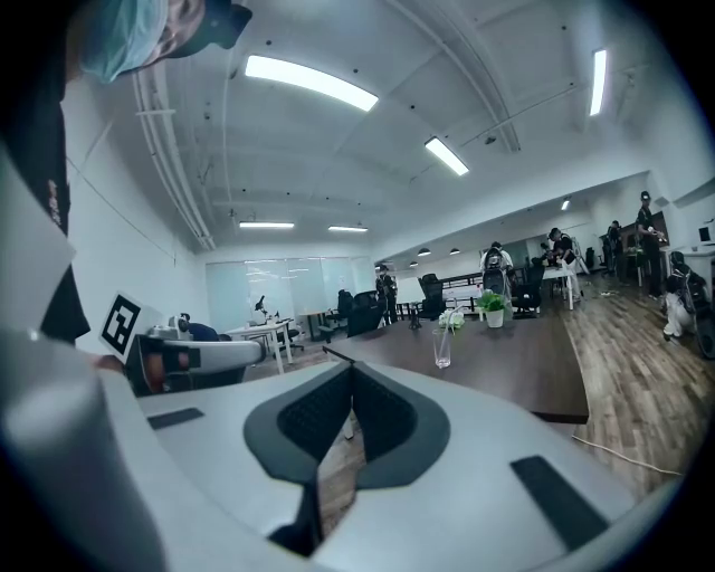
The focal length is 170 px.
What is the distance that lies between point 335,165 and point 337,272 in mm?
3262

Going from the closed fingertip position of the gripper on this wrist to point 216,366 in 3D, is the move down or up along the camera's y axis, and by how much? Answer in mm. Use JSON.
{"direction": "down", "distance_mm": 28}

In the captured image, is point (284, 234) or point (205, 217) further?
point (284, 234)

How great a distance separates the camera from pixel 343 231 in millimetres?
6031

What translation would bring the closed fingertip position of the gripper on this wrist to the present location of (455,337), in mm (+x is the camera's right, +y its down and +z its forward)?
(531, 246, 693)

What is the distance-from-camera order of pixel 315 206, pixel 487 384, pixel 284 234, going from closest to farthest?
1. pixel 487 384
2. pixel 315 206
3. pixel 284 234

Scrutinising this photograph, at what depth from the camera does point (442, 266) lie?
5.854 meters

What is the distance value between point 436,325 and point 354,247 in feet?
17.518

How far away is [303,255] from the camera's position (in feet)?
16.702

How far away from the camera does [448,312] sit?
3.429 feet

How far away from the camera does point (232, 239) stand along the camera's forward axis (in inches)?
156.71

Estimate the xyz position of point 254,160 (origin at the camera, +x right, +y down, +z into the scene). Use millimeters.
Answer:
(-1947, -2311, 2502)

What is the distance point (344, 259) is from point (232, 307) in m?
3.756

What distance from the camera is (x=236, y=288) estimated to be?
384.0 centimetres

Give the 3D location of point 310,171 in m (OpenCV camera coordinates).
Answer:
(-1.013, -2.398, 3.217)

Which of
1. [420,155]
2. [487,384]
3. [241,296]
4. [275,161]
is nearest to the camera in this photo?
[487,384]

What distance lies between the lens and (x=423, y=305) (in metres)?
3.353

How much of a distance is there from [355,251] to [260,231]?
128.86 inches

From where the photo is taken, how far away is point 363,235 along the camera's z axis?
649.0 centimetres

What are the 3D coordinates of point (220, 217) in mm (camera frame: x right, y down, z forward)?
(-3592, -1707, 3588)

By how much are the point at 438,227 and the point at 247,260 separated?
526.5 centimetres

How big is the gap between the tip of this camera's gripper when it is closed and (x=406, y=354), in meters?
0.736

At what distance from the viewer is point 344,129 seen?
89.75 inches

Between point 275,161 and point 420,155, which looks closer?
point 275,161

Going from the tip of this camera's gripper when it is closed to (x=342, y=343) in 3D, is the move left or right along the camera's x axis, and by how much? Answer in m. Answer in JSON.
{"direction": "left", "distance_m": 0.090}

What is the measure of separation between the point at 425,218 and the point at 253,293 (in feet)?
16.930

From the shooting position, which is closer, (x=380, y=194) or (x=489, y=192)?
(x=489, y=192)
